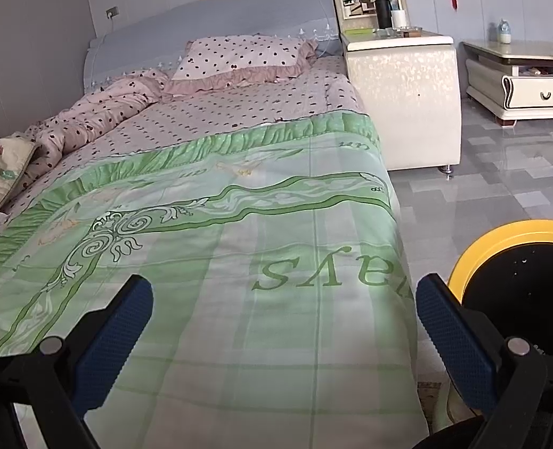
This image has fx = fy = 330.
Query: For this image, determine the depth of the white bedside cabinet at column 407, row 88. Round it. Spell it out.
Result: One hundred thirteen centimetres
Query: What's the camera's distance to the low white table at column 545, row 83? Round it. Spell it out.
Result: One hundred thirty-two centimetres
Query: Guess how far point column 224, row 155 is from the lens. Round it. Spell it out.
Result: Seventy-five centimetres
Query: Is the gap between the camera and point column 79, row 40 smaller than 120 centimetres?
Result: Nope
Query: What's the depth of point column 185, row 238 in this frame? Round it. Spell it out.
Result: Fifty centimetres
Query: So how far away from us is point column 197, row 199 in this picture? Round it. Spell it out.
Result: Sixty centimetres
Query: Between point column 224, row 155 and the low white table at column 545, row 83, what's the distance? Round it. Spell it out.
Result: One hundred ninety-four centimetres
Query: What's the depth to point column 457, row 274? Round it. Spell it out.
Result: Twenty-eight centimetres
